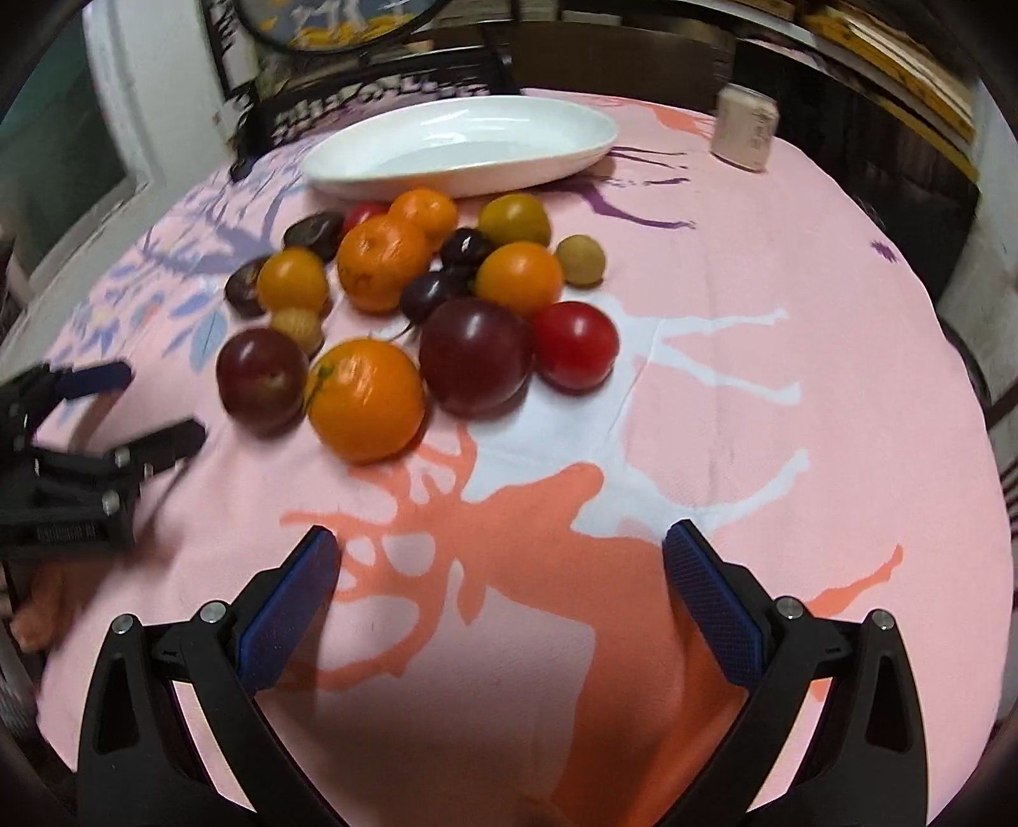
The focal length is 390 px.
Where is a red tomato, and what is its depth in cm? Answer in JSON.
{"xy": [574, 337], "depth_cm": 12.6}
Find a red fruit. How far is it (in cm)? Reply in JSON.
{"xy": [366, 210], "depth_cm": 18.7}
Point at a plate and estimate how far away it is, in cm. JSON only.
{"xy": [464, 147], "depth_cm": 28.5}
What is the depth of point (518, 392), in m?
0.144
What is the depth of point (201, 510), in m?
0.120
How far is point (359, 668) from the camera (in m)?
0.091
